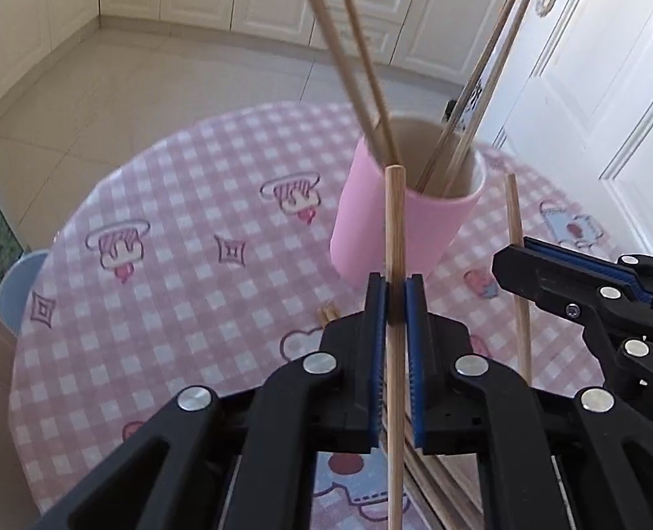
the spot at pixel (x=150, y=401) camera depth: 22.6 cm.
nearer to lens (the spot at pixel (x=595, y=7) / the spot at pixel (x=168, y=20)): The spot at pixel (x=595, y=7).
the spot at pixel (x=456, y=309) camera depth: 30.2 cm.
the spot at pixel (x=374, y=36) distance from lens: 163.4 cm.
